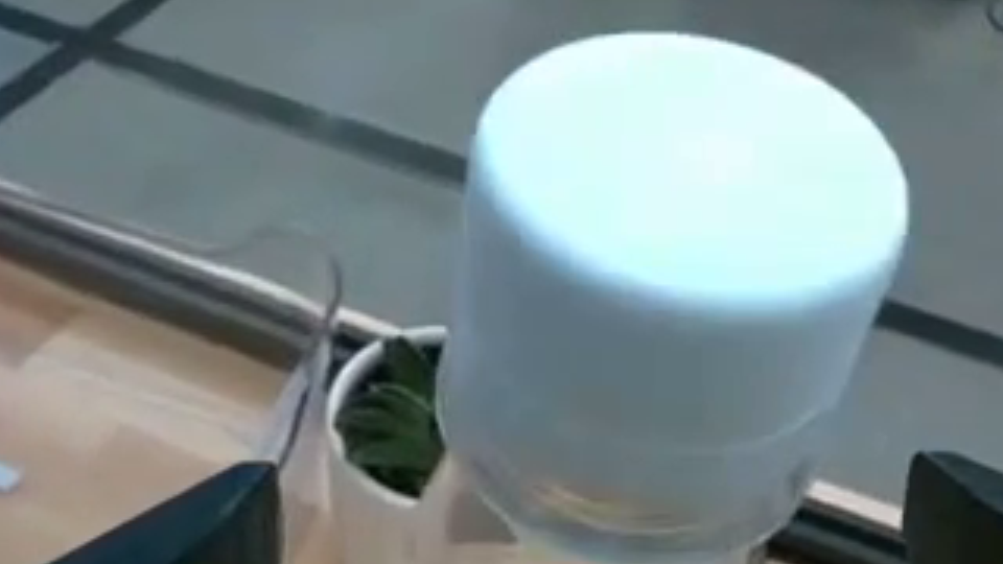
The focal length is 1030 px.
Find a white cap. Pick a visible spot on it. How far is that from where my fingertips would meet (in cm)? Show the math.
Where the fingertips would meet: at (620, 513), depth ~ 10.9 cm
White cap: at (691, 192), depth ~ 6.5 cm
Forward = object depth - fingertip depth = 6.5 - 10.9 = -4.4 cm
Right of the fingertips ~ 0.0 cm
Down from the fingertips ~ -2.8 cm
Straight-line distance = sqrt(forward**2 + right**2 + down**2) = sqrt((-4.4)**2 + 0.0**2 + (-2.8)**2) = 5.2 cm
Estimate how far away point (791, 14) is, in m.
2.396
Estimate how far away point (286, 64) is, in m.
2.071
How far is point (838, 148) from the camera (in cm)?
6.9
